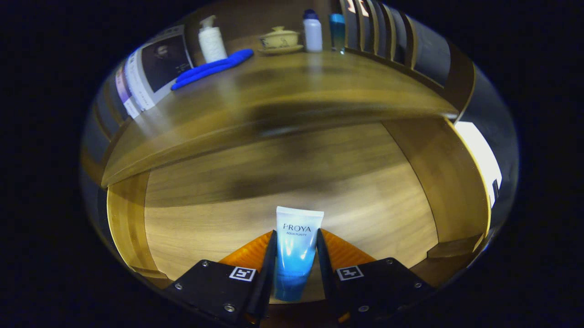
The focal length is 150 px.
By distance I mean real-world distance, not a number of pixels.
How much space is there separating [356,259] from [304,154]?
0.551 feet

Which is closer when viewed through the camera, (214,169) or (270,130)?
(270,130)

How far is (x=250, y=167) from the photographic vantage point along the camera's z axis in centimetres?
20.8

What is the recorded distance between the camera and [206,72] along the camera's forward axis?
0.157 m

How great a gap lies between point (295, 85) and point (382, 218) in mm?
188

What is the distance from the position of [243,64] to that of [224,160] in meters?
0.191

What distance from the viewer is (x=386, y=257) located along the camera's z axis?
12.6cm

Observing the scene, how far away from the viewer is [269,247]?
108mm

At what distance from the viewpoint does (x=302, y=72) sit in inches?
4.64

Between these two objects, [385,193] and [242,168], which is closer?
[385,193]

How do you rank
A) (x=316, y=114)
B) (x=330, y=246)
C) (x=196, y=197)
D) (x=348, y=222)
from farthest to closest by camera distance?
1. (x=196, y=197)
2. (x=348, y=222)
3. (x=330, y=246)
4. (x=316, y=114)

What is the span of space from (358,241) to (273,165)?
6.27 inches

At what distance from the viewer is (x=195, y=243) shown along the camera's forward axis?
0.151m

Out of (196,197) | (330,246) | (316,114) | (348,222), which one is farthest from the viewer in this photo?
(196,197)

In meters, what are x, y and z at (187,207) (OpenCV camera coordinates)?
(-0.167, 0.067, 0.181)

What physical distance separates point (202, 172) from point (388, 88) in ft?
0.912

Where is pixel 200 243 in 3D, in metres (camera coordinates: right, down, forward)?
(-0.132, 0.117, 0.151)

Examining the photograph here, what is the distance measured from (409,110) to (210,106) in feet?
0.498

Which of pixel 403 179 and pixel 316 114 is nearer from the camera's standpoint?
pixel 316 114

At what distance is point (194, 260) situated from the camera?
0.135 metres

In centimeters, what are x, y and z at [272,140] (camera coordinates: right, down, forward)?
(-3.7, -5.3, 23.1)

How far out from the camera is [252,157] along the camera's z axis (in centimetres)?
21.8

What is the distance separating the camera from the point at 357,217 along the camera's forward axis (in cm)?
15.9
